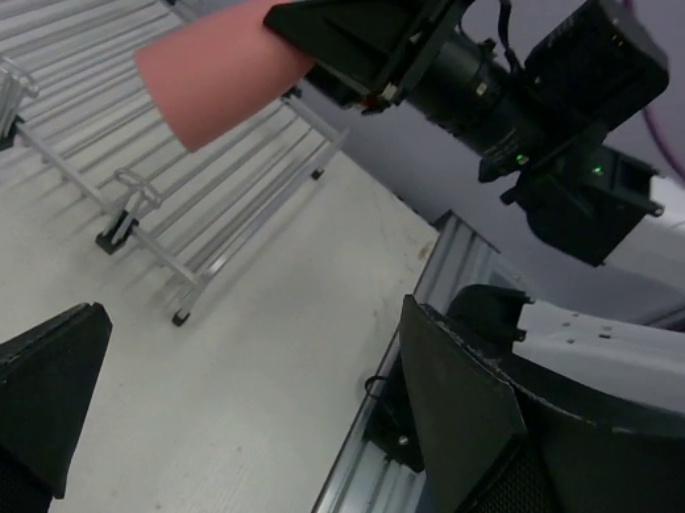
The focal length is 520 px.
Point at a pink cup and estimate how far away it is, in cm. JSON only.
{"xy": [223, 66], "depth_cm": 32.1}
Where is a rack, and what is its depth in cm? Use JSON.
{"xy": [38, 42], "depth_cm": 59.1}
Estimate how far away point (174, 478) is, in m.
0.42
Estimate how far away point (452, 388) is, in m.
0.11
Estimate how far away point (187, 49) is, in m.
0.32
